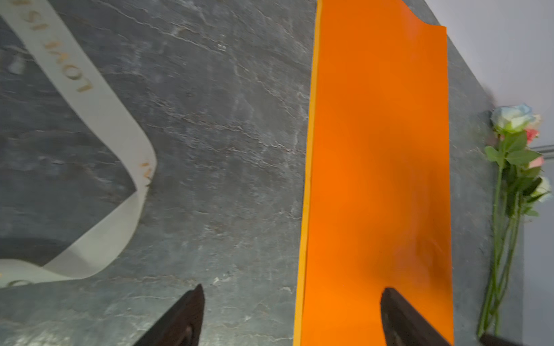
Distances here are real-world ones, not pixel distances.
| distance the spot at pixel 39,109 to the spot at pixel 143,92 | 2.3 inches |
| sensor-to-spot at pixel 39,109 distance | 5.8 inches |
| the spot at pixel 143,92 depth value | 6.9 inches |
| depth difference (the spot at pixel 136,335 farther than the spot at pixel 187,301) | 3.0 inches |
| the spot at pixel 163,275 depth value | 6.7 inches |
